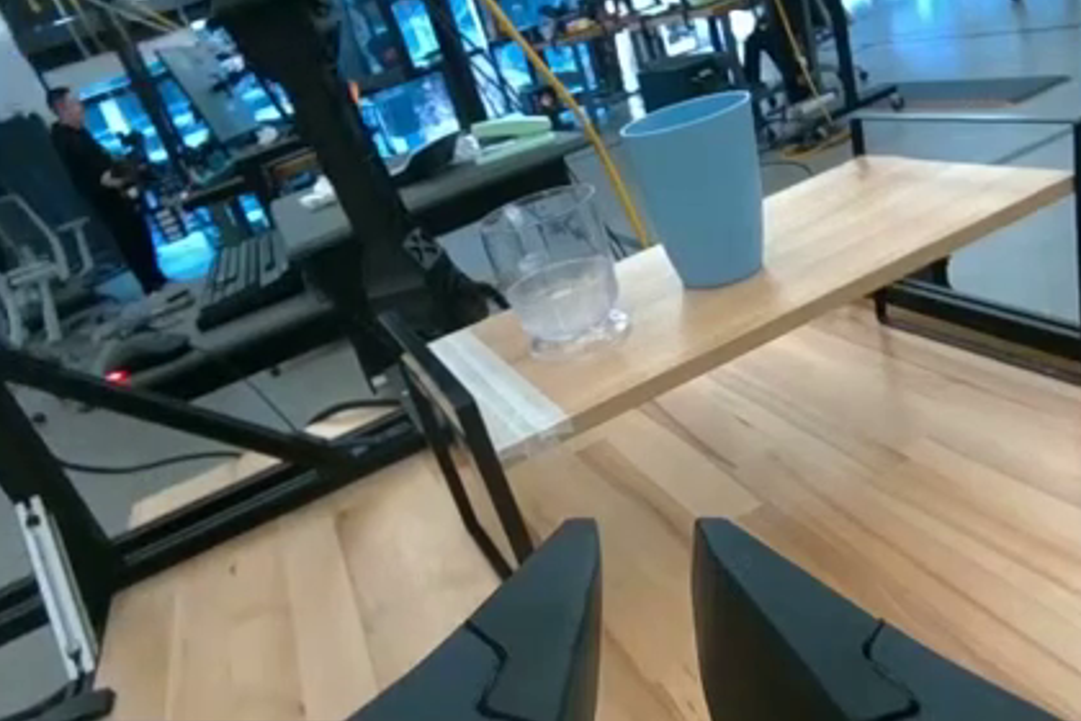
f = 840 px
Measured side to side, is the blue cup larger than 5 in? Format: JSON Answer: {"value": false}
Quick question, how long is the blue cup, in inches? Format: JSON Answer: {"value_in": 4.5}
What distance separates the blue cup from the camera, in inches? Format: JSON Answer: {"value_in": 18.7}
